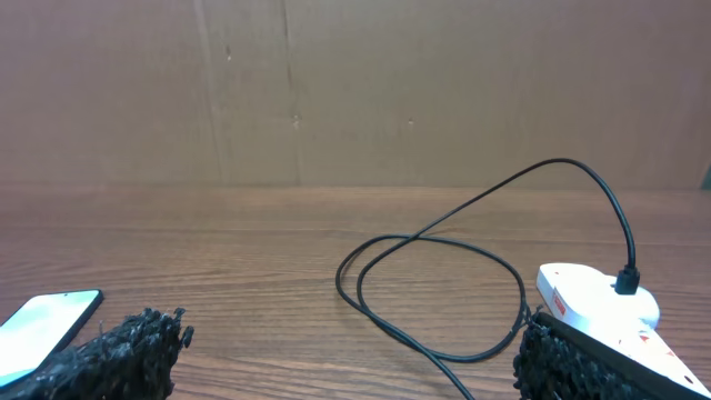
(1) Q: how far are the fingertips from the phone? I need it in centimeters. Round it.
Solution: That's about 38 cm.
